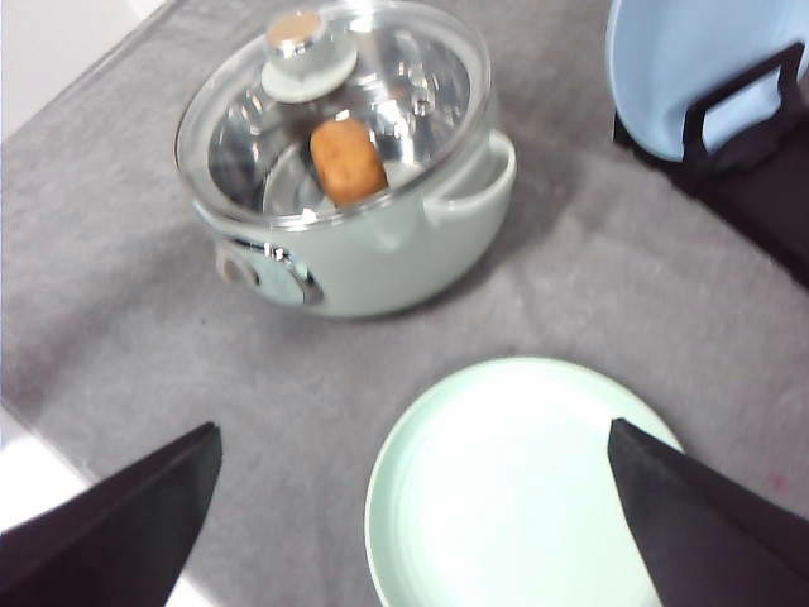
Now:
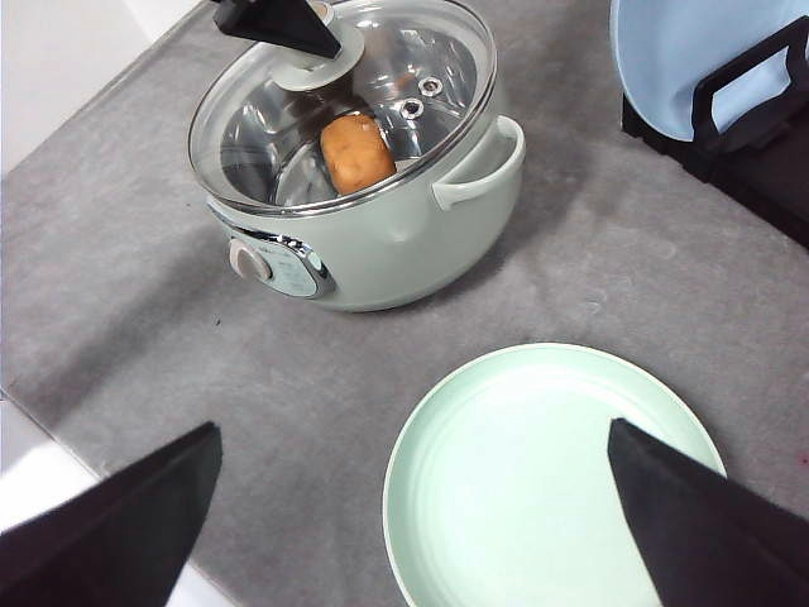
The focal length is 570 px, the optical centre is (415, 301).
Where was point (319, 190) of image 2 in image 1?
[307, 193]
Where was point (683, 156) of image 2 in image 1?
[672, 172]
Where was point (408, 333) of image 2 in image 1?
[395, 340]
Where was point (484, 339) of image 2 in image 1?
[470, 350]
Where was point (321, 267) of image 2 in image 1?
[308, 276]
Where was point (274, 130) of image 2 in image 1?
[260, 131]
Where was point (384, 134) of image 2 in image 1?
[374, 136]
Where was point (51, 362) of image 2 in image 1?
[32, 356]
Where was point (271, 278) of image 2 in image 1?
[257, 285]
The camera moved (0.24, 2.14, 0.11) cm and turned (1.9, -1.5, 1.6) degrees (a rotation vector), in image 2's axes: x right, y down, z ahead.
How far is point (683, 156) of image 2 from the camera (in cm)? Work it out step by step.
Same point in image 1: (672, 172)
Lens distortion: small
With the camera's turn undone = (672, 172) rotated by (-1.9, 1.5, -1.6) degrees = (685, 183)
Shift in y = 183 - 156 = 27 px
Pixels from centre = 183 - 301 = -118 px
Depth = (focal length * move down - pixels from centre * move ahead) / shift = (570 * 2.14 - (-118) * 0.11) / 27 = (1219.8 - (-12.98)) / 27 = 1232.78 / 27 = 45.7 cm
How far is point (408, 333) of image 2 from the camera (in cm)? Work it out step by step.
Same point in image 1: (395, 340)
Lens distortion: small
With the camera's turn undone = (395, 340) rotated by (-1.9, 1.5, -1.6) degrees = (411, 359)
Shift in y = 359 - 333 = 26 px
Pixels from centre = 359 - 301 = 58 px
Depth = (focal length * move down - pixels from centre * move ahead) / shift = (570 * 2.14 - 58 * 0.11) / 26 = (1219.8 - 6.38) / 26 = 1213.42 / 26 = 46.7 cm
